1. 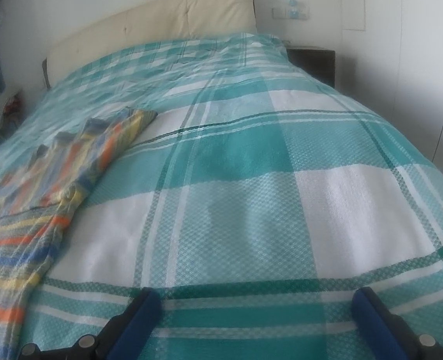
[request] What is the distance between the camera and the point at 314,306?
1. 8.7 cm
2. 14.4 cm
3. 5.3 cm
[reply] 1
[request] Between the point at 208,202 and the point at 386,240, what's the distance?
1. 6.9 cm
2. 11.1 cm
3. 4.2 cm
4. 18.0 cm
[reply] 2
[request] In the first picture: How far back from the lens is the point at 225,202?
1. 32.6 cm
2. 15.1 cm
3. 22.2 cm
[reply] 2
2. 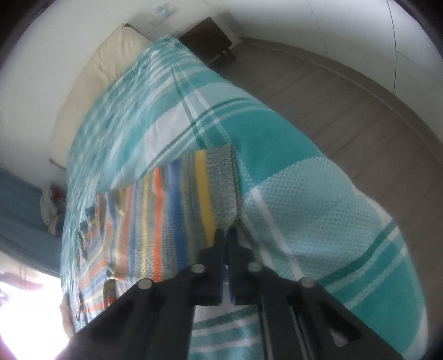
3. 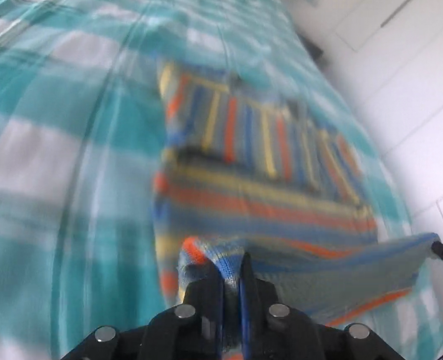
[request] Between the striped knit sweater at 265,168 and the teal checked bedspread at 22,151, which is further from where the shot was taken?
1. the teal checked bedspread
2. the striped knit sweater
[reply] 2
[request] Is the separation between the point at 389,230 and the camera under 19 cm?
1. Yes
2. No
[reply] 2
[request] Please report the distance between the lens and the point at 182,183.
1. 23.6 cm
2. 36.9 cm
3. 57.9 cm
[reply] 1
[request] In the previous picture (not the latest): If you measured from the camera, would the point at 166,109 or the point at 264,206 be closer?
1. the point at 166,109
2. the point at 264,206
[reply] 2
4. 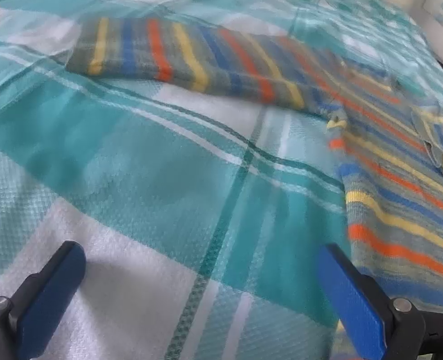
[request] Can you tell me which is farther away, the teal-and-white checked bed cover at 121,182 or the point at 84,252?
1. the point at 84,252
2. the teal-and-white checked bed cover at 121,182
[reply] 2
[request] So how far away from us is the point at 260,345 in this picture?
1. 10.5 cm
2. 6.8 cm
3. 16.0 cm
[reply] 1
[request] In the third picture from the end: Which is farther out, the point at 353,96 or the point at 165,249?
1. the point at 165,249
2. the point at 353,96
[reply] 2
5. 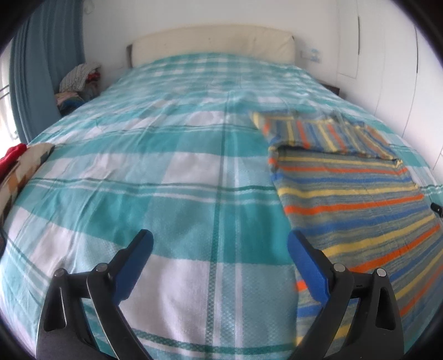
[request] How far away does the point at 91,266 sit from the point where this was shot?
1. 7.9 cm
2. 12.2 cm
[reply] 2
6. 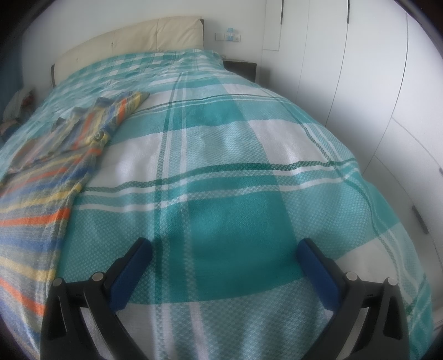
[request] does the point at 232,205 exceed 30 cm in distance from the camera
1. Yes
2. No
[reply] 2
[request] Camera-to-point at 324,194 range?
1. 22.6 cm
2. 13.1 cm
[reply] 2
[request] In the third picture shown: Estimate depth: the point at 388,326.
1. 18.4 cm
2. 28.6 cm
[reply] 2
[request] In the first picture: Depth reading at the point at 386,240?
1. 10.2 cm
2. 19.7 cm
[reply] 1
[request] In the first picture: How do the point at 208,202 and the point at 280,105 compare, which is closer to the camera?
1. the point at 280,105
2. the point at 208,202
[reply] 2
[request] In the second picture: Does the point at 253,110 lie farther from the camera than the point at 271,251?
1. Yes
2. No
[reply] 1
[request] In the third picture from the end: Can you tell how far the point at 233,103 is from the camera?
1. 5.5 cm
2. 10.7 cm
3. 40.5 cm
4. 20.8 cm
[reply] 4
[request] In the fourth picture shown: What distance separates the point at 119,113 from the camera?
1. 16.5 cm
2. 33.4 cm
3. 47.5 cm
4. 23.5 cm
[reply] 1
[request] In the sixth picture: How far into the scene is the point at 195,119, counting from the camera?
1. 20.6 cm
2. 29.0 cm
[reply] 1
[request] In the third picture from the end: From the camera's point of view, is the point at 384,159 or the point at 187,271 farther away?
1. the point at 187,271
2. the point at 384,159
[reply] 2
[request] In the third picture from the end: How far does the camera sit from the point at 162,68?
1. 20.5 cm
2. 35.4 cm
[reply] 1
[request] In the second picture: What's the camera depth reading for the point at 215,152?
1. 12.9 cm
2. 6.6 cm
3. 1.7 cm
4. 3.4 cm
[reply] 1
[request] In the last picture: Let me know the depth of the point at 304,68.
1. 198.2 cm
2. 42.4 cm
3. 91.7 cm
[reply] 3
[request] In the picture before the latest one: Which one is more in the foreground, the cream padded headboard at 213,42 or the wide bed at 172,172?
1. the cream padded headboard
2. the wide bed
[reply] 2
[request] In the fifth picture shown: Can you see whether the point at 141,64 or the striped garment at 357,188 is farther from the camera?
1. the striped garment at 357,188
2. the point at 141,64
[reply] 2
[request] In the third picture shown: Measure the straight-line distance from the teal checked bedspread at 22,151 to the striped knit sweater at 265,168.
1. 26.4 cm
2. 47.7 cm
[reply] 1
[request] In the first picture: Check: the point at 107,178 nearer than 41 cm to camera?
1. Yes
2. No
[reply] 1
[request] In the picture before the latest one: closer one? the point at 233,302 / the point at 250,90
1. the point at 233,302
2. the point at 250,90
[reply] 1
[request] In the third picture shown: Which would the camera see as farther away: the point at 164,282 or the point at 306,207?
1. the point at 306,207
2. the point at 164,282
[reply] 1
